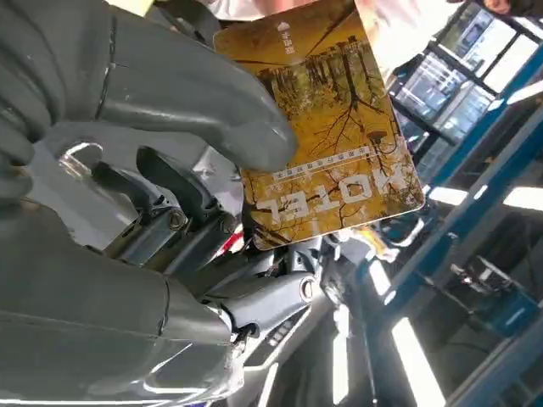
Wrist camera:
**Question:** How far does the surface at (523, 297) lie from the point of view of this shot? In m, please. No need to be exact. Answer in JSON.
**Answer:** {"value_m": 1.6}

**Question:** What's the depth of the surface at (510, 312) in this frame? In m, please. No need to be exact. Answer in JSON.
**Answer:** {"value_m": 1.6}

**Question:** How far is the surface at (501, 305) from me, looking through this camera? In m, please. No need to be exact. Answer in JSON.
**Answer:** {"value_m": 1.6}

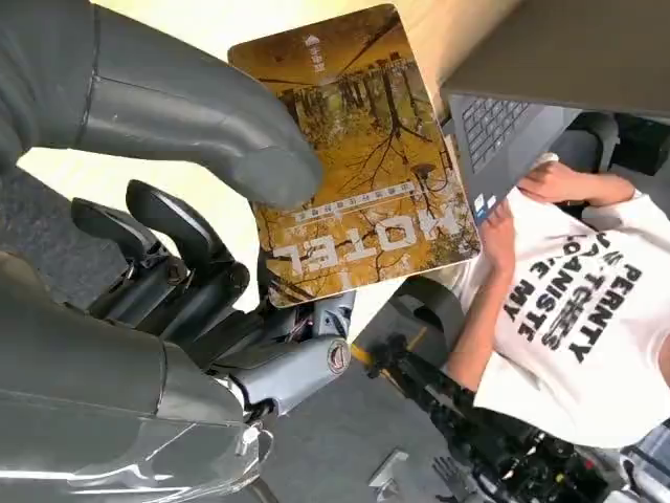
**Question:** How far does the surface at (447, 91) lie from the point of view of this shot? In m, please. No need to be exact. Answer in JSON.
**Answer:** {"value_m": 0.4}

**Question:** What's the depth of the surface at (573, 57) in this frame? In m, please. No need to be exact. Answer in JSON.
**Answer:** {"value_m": 0.4}

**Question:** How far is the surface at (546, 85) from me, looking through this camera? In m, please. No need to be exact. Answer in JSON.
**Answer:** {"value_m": 0.4}

